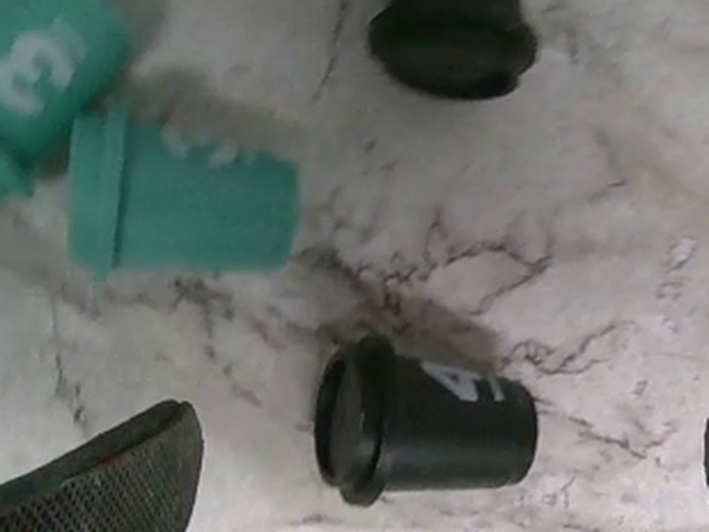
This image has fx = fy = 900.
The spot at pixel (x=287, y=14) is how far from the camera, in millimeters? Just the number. 208
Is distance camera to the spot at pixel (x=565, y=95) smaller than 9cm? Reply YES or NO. NO
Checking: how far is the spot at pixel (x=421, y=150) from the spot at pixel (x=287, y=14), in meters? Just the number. 0.042
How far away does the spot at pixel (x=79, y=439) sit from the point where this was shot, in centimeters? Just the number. 20.6
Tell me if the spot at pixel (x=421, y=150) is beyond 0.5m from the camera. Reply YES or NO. NO
